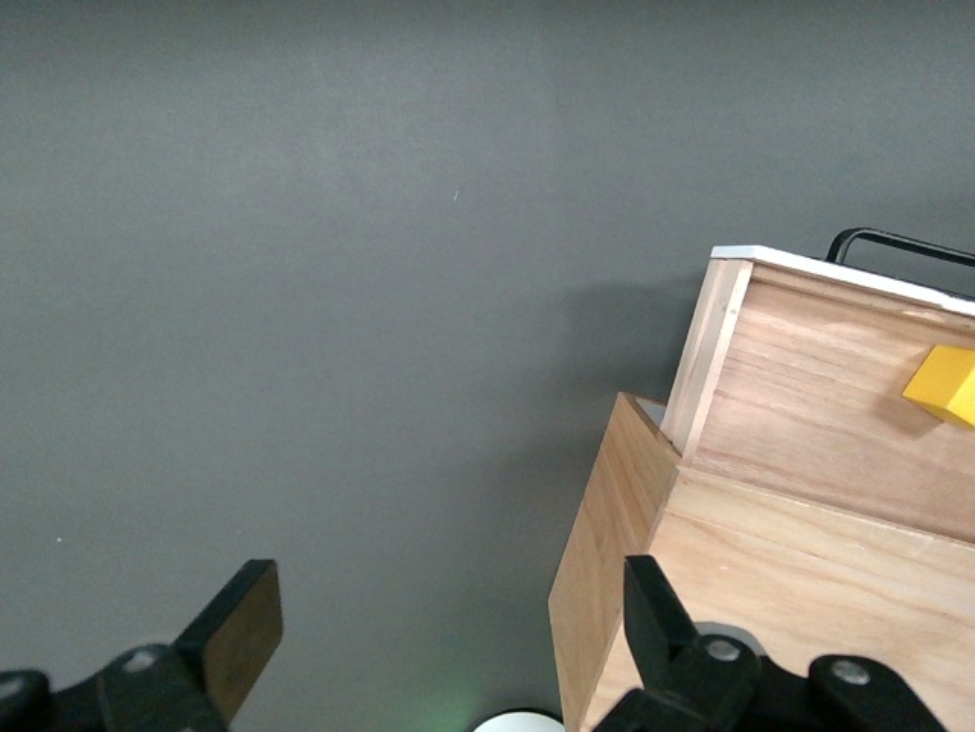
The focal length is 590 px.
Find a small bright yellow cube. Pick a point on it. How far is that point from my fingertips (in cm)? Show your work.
Where the fingertips would meet: at (455, 596), depth ~ 16.4 cm
Small bright yellow cube: at (942, 385), depth ~ 44.5 cm
Forward = object depth - fingertip depth = 44.5 - 16.4 = 28.1 cm
Right of the fingertips ~ 35.3 cm
Down from the fingertips ~ -5.3 cm
Total distance = sqrt(forward**2 + right**2 + down**2) = sqrt(28.1**2 + 35.3**2 + (-5.3)**2) = 45.4 cm
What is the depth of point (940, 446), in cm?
49.0
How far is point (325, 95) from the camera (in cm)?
54.4
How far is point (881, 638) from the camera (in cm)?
43.3
